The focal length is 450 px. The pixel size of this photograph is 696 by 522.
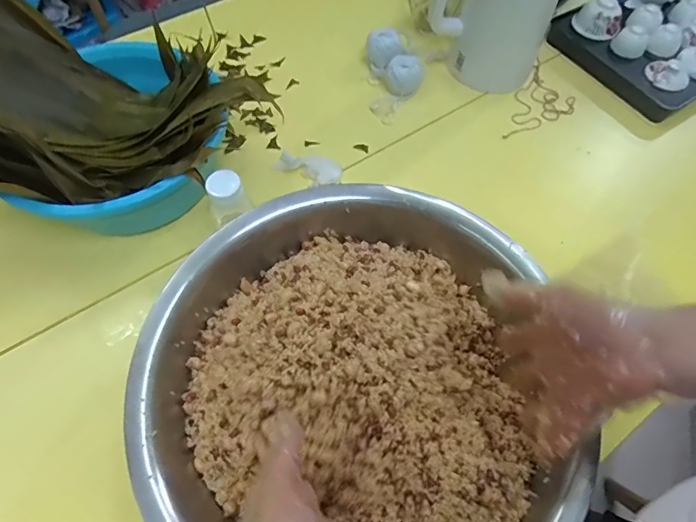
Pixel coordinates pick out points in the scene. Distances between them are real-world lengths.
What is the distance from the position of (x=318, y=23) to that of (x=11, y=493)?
2.730 ft

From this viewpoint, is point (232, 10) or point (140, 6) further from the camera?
point (140, 6)

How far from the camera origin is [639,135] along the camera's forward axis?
725mm

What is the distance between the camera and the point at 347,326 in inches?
15.27

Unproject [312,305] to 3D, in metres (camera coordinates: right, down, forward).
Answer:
(-0.034, 0.042, 0.426)

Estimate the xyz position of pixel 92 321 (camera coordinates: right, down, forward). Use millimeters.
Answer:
(-349, 82, 616)

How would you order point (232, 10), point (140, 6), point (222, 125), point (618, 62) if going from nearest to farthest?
point (222, 125), point (618, 62), point (232, 10), point (140, 6)

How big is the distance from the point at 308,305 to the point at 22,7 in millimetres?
556

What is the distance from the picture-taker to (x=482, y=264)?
0.508 meters

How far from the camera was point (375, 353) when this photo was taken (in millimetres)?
381

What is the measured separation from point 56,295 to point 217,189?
0.984 ft

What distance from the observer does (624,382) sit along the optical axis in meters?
0.288

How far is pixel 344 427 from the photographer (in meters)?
0.371

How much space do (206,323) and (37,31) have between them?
47.3cm

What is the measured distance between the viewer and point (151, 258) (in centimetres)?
65.3

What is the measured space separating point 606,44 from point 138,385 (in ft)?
2.804

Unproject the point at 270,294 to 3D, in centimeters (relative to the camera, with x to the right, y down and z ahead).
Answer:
(-8.0, 3.4, 46.4)

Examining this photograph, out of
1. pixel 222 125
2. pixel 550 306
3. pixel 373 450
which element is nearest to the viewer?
pixel 550 306

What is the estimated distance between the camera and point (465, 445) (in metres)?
0.390

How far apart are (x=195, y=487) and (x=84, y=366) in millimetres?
282

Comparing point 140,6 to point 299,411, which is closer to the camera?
point 299,411

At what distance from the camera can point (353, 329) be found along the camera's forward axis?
387 millimetres

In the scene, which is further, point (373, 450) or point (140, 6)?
point (140, 6)
